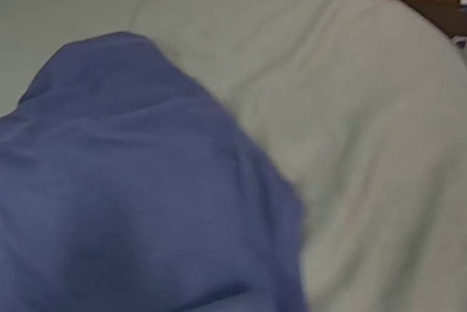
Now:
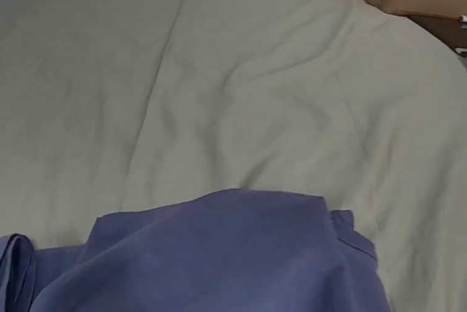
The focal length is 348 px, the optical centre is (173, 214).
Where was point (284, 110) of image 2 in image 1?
[249, 125]
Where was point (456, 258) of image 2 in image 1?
[437, 309]
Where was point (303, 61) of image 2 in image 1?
[276, 60]
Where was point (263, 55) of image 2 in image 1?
[231, 54]
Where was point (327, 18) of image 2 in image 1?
[308, 4]
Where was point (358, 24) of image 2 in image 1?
[343, 10]
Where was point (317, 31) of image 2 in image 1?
[295, 21]
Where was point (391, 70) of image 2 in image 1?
[378, 68]
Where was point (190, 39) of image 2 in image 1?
[153, 37]
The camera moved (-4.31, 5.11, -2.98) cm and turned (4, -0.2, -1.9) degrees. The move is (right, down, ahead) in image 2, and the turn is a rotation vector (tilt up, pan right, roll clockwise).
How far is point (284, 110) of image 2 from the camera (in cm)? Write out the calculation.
Match in image 1: (249, 125)
Lens distortion: too large to triangulate
Depth: about 33.9 cm
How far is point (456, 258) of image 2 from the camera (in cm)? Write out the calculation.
Match in image 1: (437, 309)
Lens distortion: too large to triangulate
Depth: about 21.6 cm
